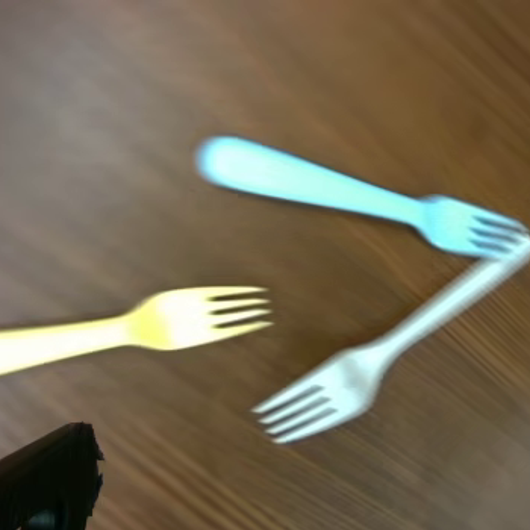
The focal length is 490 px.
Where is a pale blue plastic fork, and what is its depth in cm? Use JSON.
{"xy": [238, 164], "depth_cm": 22.0}
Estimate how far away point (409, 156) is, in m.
0.248
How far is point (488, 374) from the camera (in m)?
0.262
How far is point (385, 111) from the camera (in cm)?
24.4
